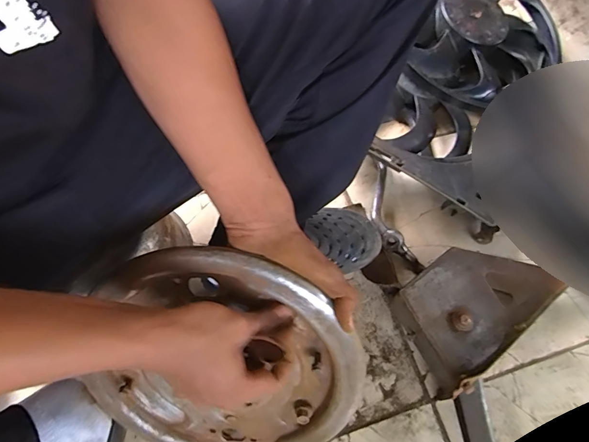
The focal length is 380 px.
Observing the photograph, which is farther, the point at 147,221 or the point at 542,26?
the point at 542,26

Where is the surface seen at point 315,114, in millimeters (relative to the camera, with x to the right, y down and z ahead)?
(22, -109, 384)

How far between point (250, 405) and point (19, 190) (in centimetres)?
31.6

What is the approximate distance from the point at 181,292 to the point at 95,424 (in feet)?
0.641

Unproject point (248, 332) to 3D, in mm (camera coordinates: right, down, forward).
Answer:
(-38, 92, 313)

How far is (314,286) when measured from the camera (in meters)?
0.346

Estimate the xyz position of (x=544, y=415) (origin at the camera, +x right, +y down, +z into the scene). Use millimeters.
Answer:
(326, 253, 493)

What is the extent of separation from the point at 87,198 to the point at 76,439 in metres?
0.261

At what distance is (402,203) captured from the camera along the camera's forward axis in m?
0.639

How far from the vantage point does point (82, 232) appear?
1.041 ft

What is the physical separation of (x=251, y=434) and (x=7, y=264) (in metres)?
0.331

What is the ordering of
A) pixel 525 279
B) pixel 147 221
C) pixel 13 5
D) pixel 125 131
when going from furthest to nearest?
pixel 525 279
pixel 147 221
pixel 125 131
pixel 13 5

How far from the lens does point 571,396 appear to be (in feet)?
1.647

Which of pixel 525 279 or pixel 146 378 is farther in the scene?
pixel 525 279

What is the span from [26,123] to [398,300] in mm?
452

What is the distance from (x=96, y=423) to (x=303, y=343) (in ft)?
0.824

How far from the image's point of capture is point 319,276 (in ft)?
1.106

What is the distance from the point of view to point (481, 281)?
1.677ft

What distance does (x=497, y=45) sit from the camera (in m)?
0.680

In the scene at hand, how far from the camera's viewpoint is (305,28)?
327 mm

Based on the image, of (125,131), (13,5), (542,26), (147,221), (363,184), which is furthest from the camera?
(542,26)

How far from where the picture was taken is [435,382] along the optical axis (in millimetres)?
514
